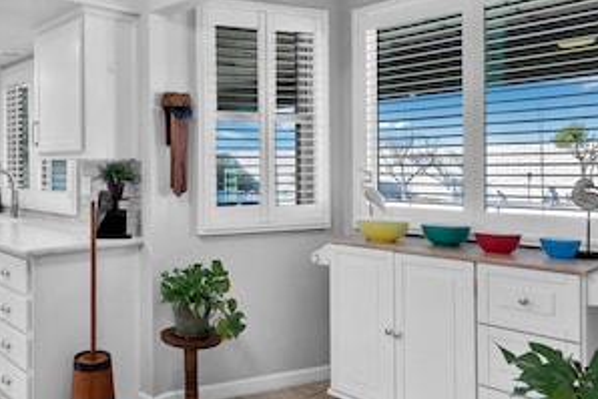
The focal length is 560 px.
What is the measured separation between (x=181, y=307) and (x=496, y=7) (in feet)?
7.23

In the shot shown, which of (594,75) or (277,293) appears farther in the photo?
(277,293)

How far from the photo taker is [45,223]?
12.2 ft

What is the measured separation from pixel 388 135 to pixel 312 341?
4.41ft

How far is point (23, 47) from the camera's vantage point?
3531mm

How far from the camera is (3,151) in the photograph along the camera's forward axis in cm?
432

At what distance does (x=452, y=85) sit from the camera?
330cm

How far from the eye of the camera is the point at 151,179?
9.52 feet

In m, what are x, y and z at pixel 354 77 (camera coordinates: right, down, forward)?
(0.31, -0.76, 3.61)

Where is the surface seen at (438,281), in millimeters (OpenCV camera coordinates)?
(597, 369, 2815)

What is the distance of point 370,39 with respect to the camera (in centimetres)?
358

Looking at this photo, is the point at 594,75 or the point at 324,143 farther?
the point at 324,143

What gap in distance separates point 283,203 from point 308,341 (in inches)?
34.5

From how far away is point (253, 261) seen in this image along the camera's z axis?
10.9 ft

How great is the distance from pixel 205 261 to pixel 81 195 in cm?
95

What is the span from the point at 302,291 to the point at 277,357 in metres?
0.42

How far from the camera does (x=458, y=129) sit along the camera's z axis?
3.30m

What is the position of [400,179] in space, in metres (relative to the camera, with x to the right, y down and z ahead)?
(0.55, -0.12, 3.51)

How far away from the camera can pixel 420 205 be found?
343 cm

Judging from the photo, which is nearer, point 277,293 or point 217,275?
point 217,275

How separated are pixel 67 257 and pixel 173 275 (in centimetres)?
56
